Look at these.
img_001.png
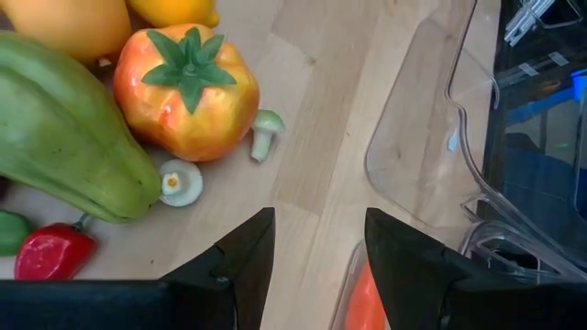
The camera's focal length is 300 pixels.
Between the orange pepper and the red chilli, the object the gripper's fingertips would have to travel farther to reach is the red chilli.
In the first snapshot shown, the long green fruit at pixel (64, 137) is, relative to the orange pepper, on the left.
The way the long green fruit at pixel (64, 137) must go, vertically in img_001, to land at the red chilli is down.
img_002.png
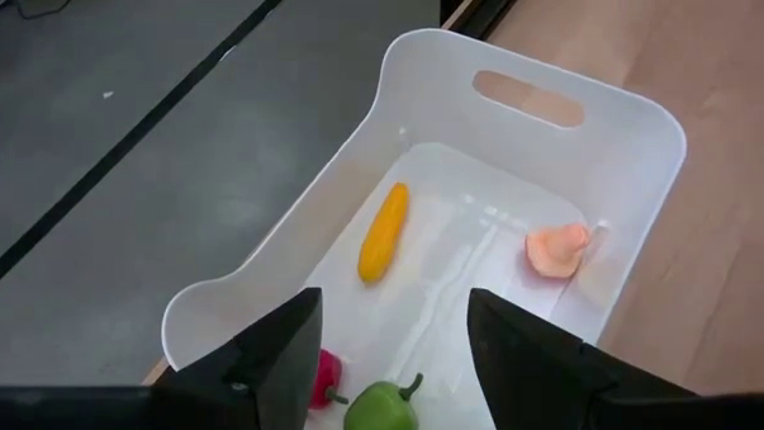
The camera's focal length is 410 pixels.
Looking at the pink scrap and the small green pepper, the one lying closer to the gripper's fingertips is the small green pepper.
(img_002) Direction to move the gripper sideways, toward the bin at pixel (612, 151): right.
